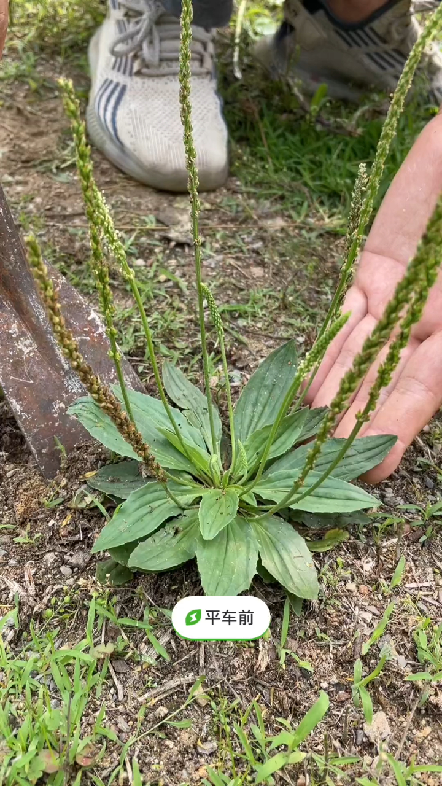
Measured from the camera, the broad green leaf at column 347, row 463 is 543 mm away.
